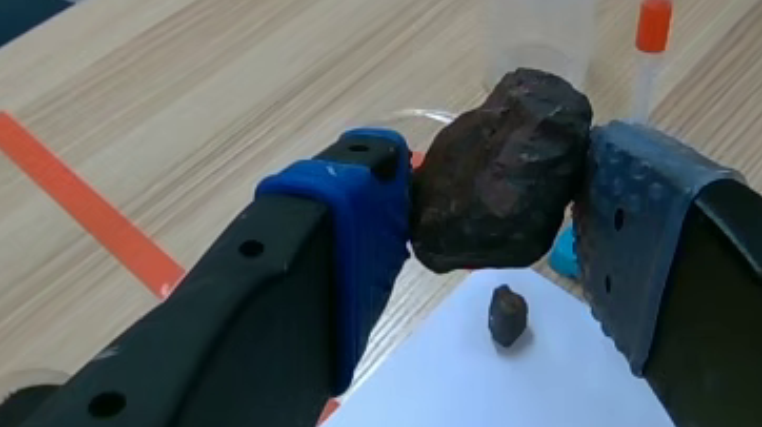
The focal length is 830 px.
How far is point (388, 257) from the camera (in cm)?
14.1
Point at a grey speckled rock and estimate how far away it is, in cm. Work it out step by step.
Location: (499, 177)
Endpoints: (452, 270), (550, 75)
Apparent size = √((550 − 452)² + (270 − 75)²) = 218 px
Physical size ≈ 4.0 cm
Distance = focal length × physical size ÷ apparent size = 830 × 4.0 ÷ 218 = 15.2 cm
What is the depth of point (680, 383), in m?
0.121
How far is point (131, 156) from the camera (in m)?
0.504
